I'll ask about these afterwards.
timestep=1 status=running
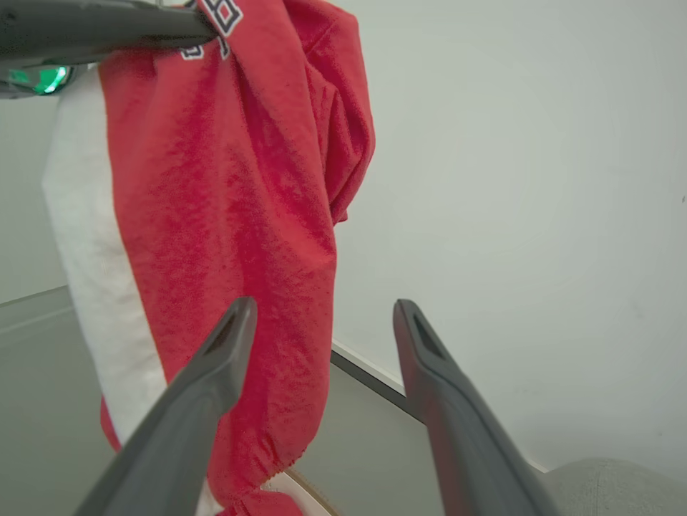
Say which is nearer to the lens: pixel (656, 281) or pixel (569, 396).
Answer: Pixel (656, 281)
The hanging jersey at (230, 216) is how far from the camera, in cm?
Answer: 12.9 centimetres
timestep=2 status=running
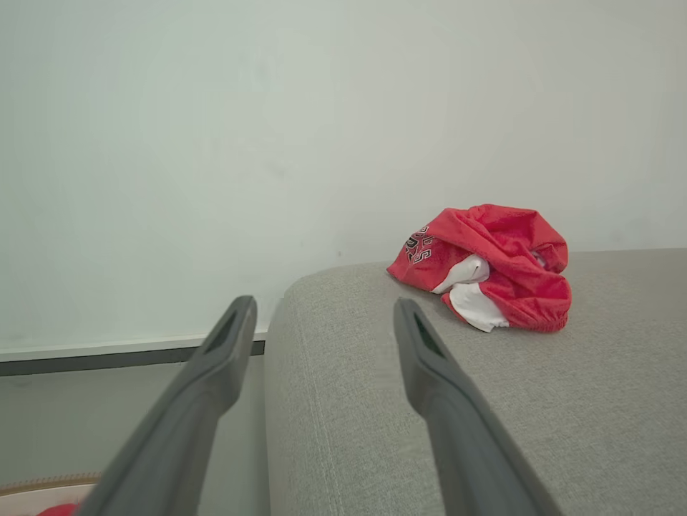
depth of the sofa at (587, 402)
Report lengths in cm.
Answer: 26.7 centimetres
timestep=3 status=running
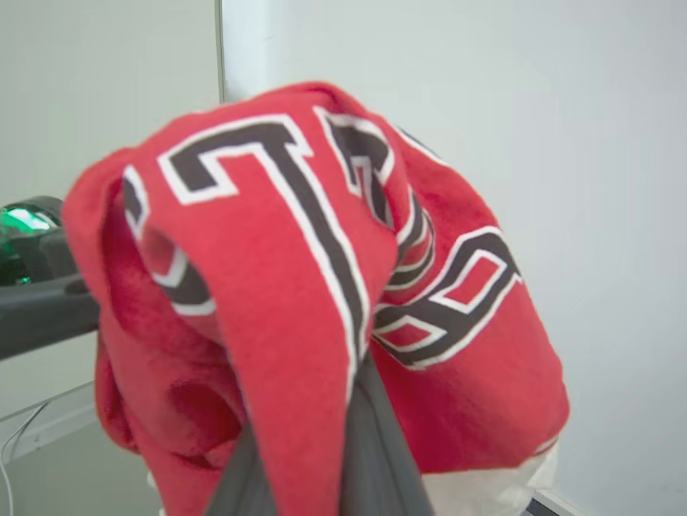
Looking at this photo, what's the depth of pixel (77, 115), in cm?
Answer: 56.3 centimetres
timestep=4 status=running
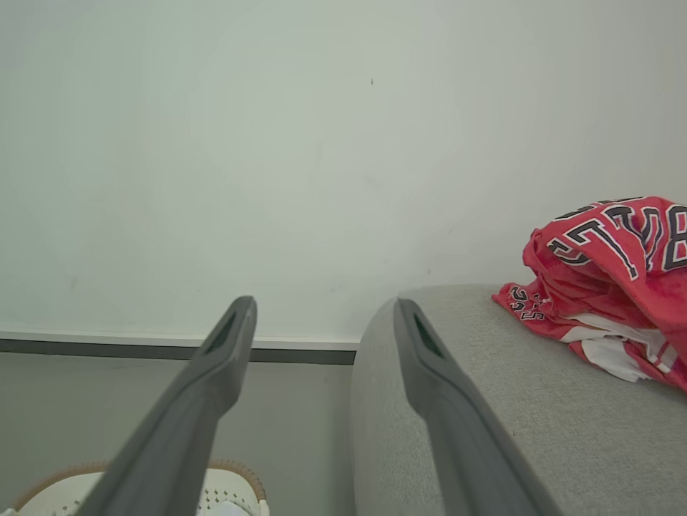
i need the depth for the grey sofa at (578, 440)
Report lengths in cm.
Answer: 24.7 centimetres
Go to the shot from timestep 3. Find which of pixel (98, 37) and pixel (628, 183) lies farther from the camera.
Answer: Pixel (98, 37)
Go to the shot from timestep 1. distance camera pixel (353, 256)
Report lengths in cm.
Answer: 81.7 centimetres
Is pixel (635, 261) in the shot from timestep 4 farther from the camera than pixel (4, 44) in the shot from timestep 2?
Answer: No
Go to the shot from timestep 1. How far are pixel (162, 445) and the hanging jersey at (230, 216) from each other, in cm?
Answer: 8.6 centimetres
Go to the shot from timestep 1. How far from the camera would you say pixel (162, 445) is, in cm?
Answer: 6.0 centimetres
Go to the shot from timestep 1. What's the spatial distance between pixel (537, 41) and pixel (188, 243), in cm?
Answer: 62.3 centimetres
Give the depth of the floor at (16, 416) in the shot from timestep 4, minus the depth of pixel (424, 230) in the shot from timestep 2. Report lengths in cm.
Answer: 21.8 centimetres
